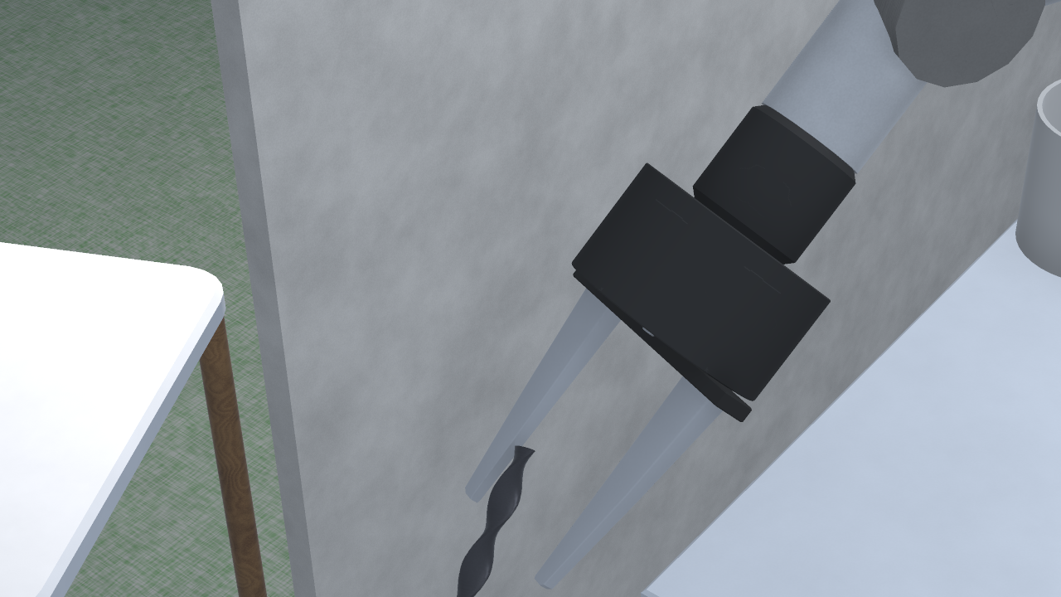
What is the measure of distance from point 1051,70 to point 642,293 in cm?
133.4

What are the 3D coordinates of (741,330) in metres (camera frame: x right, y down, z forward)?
(0.070, 0.011, 0.636)

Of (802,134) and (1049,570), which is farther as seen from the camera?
(1049,570)

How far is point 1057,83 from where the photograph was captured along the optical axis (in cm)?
115.4

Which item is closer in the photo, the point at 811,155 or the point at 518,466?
the point at 811,155

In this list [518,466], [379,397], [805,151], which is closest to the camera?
[805,151]

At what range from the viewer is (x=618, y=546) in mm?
1487

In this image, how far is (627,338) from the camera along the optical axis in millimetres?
1365

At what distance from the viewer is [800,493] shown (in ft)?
3.328

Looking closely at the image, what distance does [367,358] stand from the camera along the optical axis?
1.114 metres

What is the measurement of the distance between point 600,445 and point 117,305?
1.625ft

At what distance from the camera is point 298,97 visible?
0.975 metres

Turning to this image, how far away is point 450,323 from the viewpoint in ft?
3.842

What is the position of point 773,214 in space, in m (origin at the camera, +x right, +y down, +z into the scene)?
(0.083, -0.029, 0.646)

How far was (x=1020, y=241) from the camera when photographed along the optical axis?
3.866 ft

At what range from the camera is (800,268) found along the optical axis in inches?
61.48

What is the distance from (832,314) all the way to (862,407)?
59.4 centimetres

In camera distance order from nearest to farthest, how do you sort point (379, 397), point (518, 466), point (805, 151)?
point (805, 151) < point (518, 466) < point (379, 397)

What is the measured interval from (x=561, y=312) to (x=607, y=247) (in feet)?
2.051

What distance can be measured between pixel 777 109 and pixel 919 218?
43.85 inches

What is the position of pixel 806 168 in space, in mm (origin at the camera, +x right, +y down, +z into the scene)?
(94, -44, 645)

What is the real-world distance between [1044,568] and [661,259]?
425 mm
